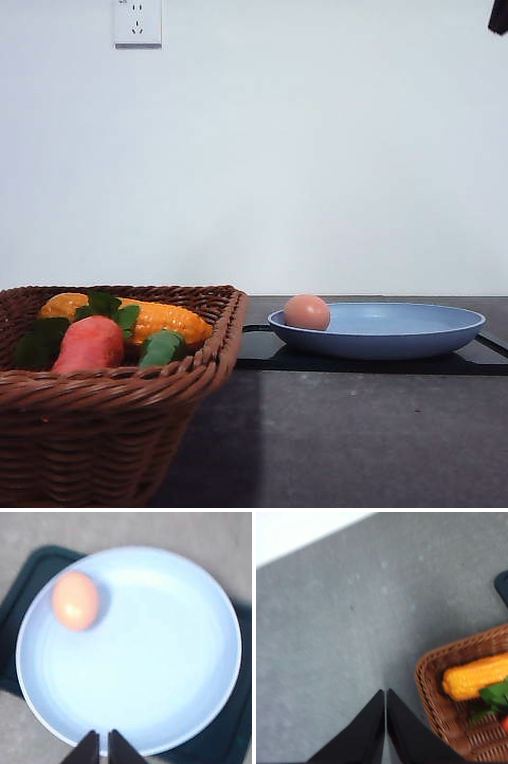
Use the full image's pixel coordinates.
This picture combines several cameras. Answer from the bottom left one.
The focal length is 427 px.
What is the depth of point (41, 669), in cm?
39.8
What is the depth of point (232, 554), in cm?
43.3
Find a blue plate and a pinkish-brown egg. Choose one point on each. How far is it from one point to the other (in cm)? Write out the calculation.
Blue plate: at (155, 665), depth ~ 39.0 cm
Pinkish-brown egg: at (76, 600), depth ~ 38.6 cm
Offset across the image ~ 9.3 cm
Depth offset = 39.0 - 38.6 = 0.4 cm
Straight-line distance = sqrt(offset across the image**2 + depth offset**2) = sqrt(9.3**2 + 0.4**2) = 9.3 cm
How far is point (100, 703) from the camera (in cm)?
38.4
